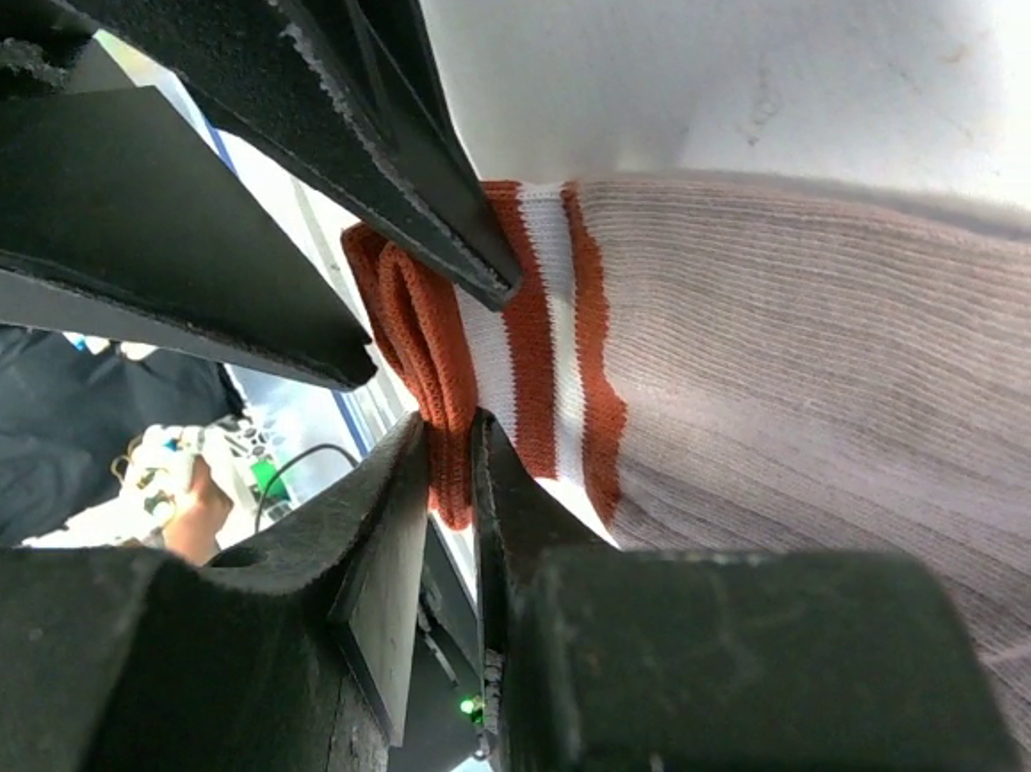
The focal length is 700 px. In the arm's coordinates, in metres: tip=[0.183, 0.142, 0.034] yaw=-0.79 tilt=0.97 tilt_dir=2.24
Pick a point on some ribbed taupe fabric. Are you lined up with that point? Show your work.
Ribbed taupe fabric: at (819, 354)
Spot straight below the gripper: (530, 386)
Error right in the picture ≈ 0.054 m
Error up in the picture ≈ 0.055 m
Picture right, in the arm's axes = (cos(yaw), sin(yaw)) = (cos(-0.79), sin(-0.79)) = (0.704, -0.710)
Picture up, in the arm's axes = (-sin(yaw), cos(yaw)) = (0.710, 0.704)
Move = error right · picture right + error up · picture up = 0.054 · (0.704, -0.710) + 0.055 · (0.710, 0.704) = (0.077, 0.000) m
Goal = tip + move = (0.183, 0.142) + (0.077, 0.000) = (0.260, 0.142) m
Length of the move = √(0.077² + 0.000²) = 0.077 m
Lined up (within 0.02 m)? 0.077 ≥ 0.02, so no
